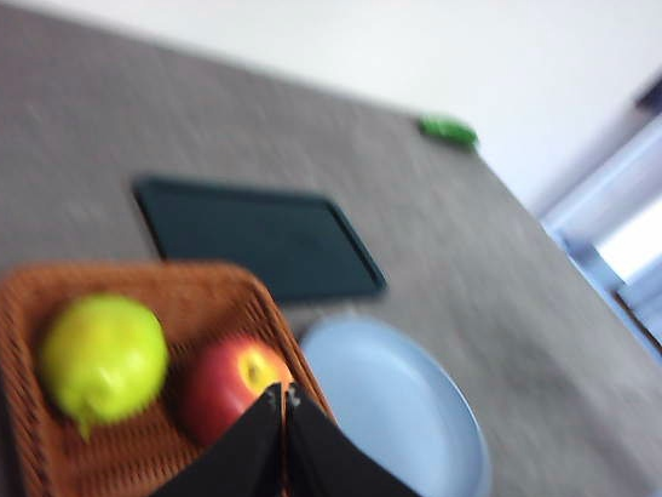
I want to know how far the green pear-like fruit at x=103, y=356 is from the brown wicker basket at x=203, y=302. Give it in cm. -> ~13.0cm
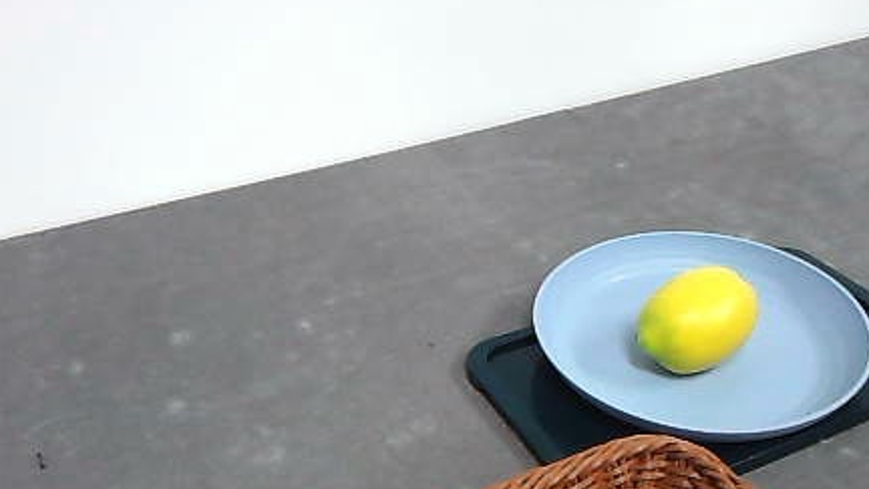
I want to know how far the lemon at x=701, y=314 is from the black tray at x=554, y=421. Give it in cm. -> ~10.2cm
